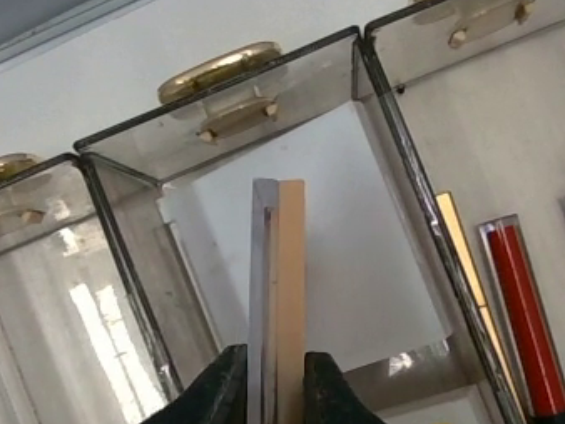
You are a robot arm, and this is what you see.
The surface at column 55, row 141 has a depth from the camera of 9.5in.
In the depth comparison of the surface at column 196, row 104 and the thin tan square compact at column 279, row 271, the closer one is the thin tan square compact at column 279, row 271.
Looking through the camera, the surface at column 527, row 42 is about 8.9in away.
